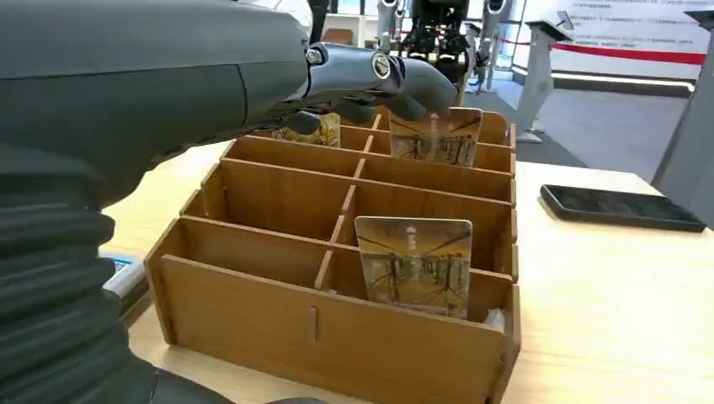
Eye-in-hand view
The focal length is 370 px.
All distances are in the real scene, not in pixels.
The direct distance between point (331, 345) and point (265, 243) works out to 66 mm.
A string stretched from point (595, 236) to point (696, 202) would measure 1208 mm.
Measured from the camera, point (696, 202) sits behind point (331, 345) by 1012 mm.
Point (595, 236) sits 380 mm from the camera.
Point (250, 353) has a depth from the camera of 212 mm.
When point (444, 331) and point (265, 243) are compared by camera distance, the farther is point (265, 243).
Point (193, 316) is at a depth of 211 mm.
